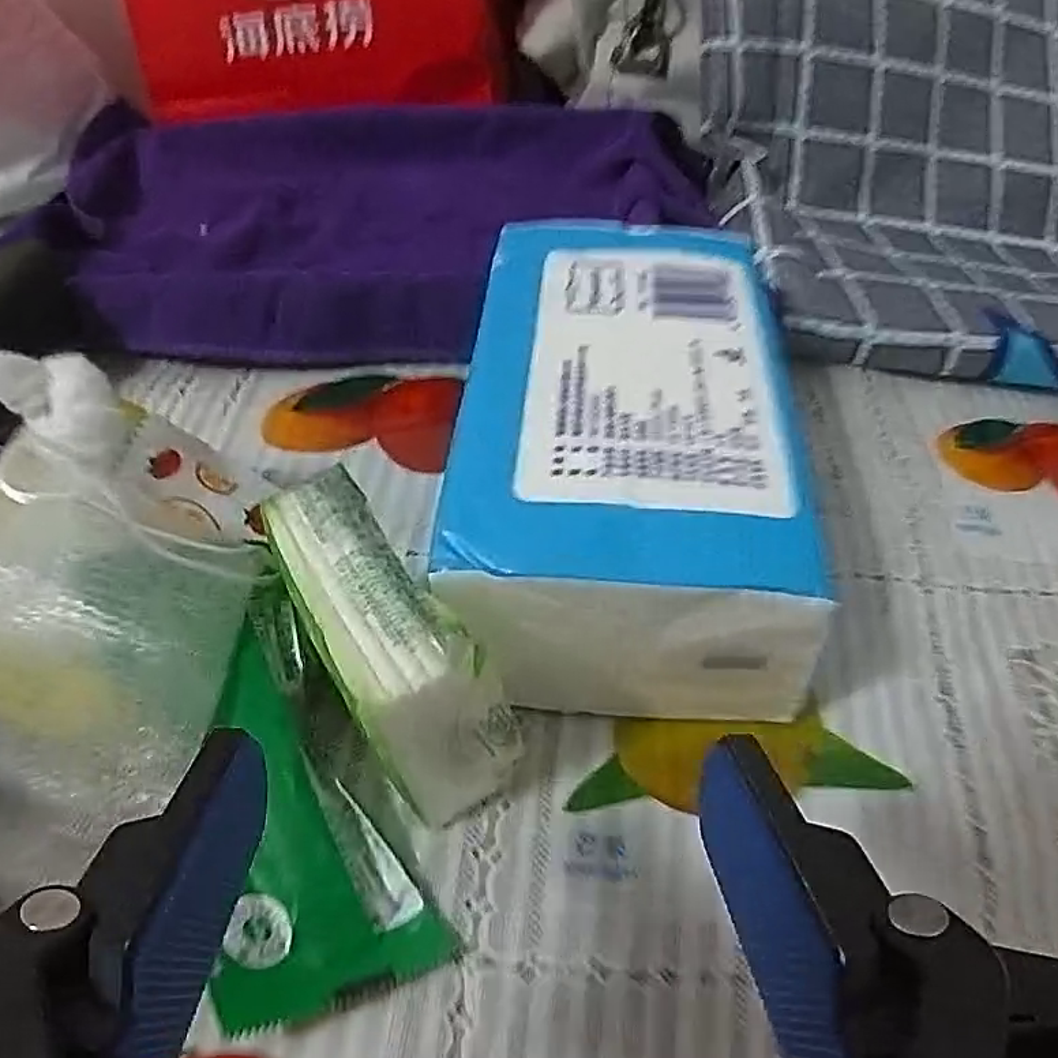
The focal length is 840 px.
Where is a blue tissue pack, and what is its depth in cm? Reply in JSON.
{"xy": [626, 522], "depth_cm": 18.1}
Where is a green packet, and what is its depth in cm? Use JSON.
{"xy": [330, 923], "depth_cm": 16.8}
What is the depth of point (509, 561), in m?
0.177
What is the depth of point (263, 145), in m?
0.456
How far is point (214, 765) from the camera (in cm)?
10.0
